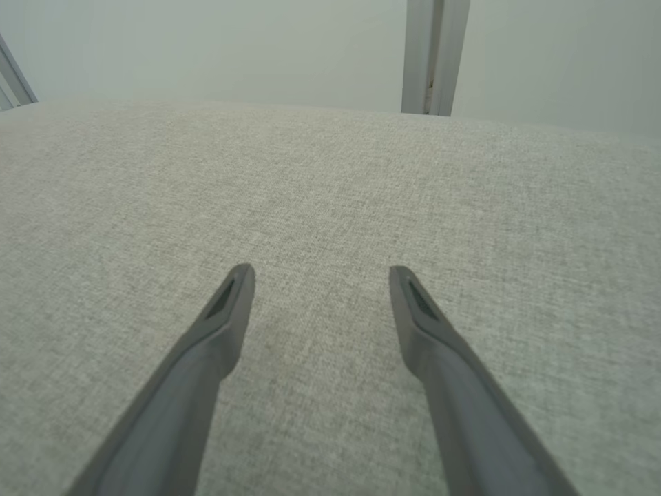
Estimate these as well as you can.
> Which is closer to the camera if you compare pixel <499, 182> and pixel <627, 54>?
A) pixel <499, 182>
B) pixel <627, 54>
A
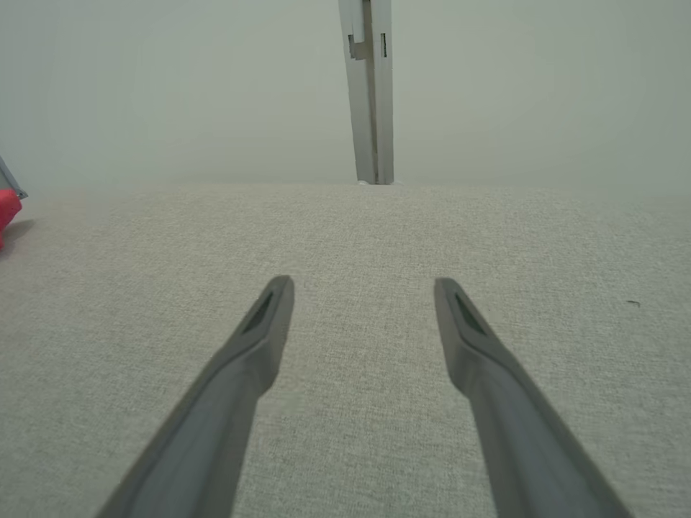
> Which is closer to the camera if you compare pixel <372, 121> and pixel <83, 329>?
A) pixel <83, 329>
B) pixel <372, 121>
A
